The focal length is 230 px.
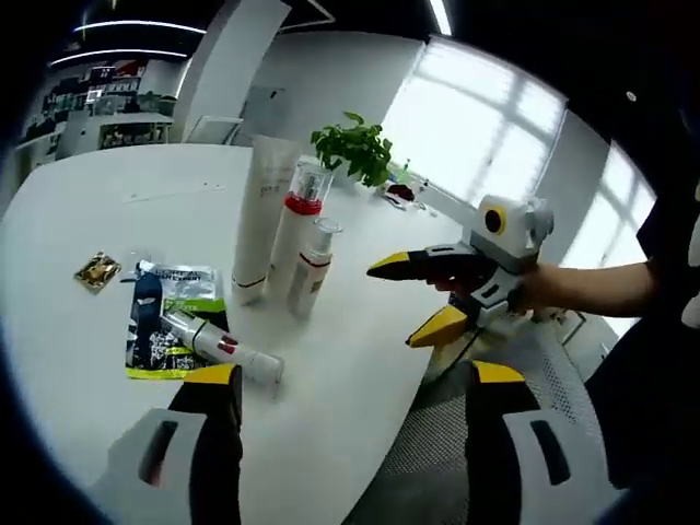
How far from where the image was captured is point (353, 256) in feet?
1.572

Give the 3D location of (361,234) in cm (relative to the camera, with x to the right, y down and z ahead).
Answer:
(1.6, -7.1, 60.1)

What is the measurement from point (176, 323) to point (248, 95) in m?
4.069

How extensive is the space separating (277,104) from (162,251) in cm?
335.5

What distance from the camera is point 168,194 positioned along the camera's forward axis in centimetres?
36.9

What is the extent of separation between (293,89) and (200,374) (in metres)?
3.493

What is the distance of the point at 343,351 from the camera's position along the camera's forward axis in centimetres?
26.2

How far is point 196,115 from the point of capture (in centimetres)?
178.0

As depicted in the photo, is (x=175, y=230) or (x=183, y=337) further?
(x=175, y=230)

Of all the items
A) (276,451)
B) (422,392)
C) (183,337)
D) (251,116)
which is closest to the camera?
(276,451)

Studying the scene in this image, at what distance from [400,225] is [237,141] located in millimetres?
3501

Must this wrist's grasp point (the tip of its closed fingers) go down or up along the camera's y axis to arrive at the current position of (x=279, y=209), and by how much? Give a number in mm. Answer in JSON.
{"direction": "up", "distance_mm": 103}

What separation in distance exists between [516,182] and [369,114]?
177.5 centimetres

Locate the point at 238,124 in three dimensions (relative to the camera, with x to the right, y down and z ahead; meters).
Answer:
(-0.720, -0.854, 1.115)

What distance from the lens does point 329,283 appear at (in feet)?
1.196

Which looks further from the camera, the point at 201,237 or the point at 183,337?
the point at 201,237

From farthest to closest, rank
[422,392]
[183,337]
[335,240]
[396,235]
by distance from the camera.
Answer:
[396,235]
[335,240]
[422,392]
[183,337]

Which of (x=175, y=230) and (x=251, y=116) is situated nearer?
(x=175, y=230)

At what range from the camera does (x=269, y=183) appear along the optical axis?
18.9cm

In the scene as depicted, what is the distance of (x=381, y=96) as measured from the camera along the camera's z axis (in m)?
2.128

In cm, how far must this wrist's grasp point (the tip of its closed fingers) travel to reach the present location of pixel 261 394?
12.0

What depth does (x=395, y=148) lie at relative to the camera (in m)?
2.306

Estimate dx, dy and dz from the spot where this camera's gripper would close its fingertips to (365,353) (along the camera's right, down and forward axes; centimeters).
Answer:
(1.6, 6.4, 14.8)

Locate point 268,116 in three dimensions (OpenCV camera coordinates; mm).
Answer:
(-1263, -2117, 2714)

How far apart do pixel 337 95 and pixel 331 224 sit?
2.869 meters

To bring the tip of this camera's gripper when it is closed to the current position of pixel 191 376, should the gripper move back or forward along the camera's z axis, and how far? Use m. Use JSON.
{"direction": "back", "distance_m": 0.052}

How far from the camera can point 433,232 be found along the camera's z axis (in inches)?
40.04
